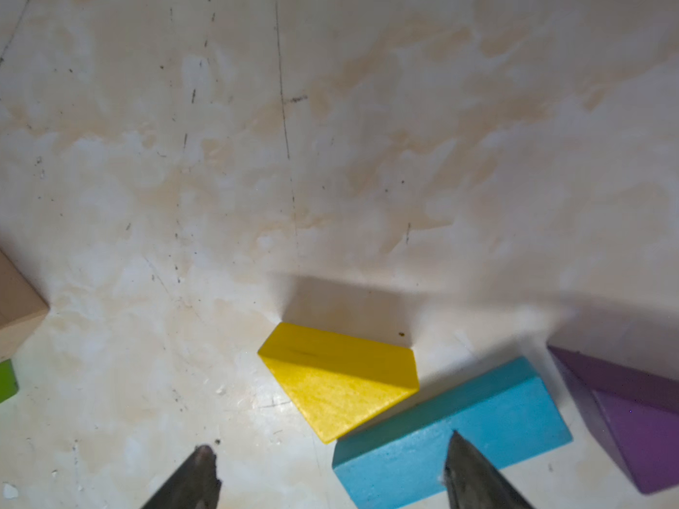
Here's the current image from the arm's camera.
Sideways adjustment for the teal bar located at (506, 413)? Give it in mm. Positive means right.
65
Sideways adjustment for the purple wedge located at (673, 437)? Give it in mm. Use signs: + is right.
108
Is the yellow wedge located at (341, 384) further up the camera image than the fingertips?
yes
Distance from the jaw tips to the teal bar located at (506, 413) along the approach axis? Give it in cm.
2.7
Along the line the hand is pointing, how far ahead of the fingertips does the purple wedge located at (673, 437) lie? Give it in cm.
1.0
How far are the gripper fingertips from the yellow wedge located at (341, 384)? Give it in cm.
2.6
